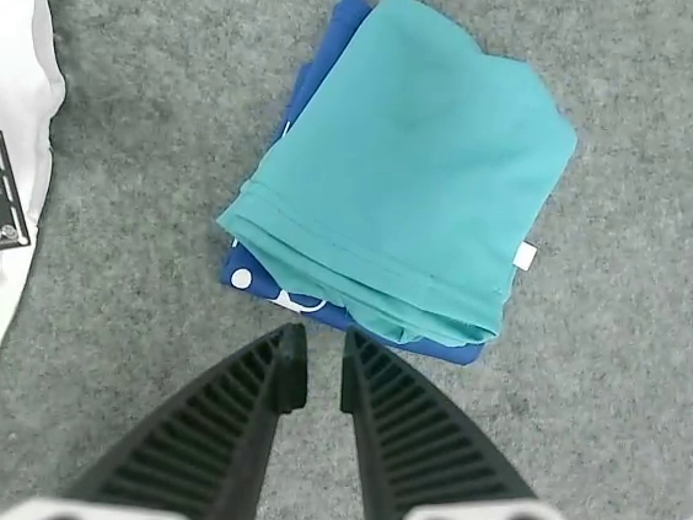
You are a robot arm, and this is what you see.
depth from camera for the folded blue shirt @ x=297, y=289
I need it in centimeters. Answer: around 27.3 centimeters
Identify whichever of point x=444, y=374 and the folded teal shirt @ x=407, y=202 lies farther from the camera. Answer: point x=444, y=374
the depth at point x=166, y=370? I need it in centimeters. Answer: around 28.2 centimeters
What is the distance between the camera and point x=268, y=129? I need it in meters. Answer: around 0.298 meters
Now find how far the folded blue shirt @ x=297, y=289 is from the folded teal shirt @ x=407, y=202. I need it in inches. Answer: around 2.8 inches
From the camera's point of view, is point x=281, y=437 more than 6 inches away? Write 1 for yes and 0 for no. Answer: 1
